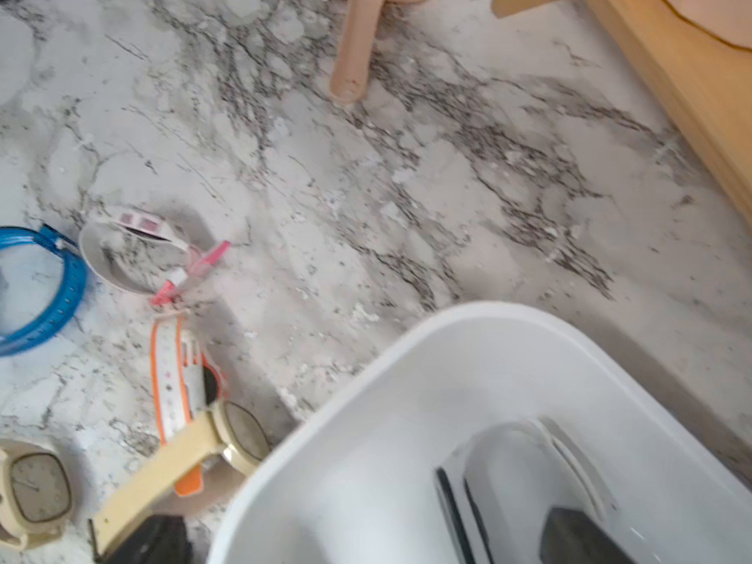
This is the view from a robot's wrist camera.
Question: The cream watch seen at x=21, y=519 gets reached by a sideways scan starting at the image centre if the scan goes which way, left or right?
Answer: Left.

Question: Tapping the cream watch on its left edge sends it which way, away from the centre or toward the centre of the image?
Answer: Toward the centre.

